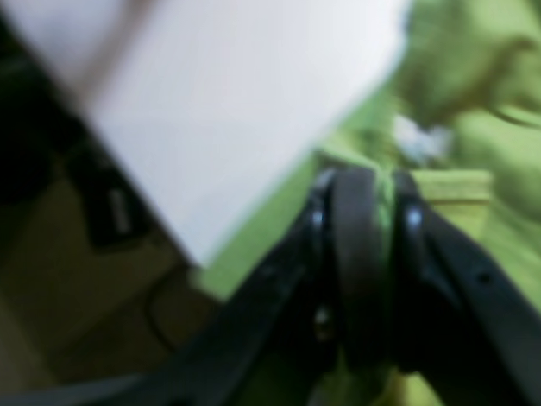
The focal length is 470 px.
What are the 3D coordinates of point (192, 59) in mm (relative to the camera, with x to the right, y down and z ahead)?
(-31, -61, 221)

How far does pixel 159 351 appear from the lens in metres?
0.951

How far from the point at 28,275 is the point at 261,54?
971 mm

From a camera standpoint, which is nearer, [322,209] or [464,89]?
[322,209]

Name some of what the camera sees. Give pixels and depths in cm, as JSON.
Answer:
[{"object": "small white tag", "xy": [421, 140], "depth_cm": 17.8}]

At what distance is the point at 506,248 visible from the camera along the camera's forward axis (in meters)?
0.158

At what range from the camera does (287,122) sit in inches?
8.06

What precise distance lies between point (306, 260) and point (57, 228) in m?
1.054

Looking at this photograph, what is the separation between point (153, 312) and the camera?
0.969 m

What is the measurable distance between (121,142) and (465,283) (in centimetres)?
17.3

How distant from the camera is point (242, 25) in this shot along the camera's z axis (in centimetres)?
22.0

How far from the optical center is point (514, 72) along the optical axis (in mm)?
172

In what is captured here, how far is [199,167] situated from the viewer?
207 millimetres

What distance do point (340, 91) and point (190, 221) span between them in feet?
0.268

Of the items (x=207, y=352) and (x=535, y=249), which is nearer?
(x=207, y=352)

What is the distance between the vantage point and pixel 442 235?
0.089 m

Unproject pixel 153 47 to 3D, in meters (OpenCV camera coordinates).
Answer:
(-0.048, -0.066, 0.225)

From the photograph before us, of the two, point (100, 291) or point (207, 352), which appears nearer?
point (207, 352)
